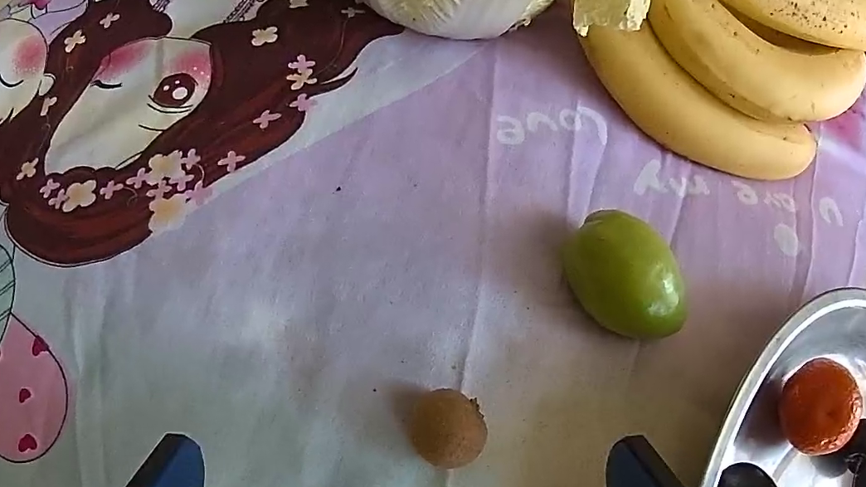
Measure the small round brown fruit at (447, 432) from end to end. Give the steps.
Actual size: about 2.5 cm
Opposite edges: (447, 388), (447, 468)
Apparent size = 468 - 388 = 80 px
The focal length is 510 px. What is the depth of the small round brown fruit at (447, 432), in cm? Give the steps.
Depth = focal length * actual size / apparent size = 510 * 2.5 / 80 = 15.9 cm
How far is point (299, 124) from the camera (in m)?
0.200
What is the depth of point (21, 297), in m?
0.170
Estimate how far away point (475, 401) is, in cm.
15.9
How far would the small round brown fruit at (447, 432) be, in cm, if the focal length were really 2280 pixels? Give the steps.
Depth = focal length * actual size / apparent size = 2280 * 2.5 / 80 = 71.2 cm
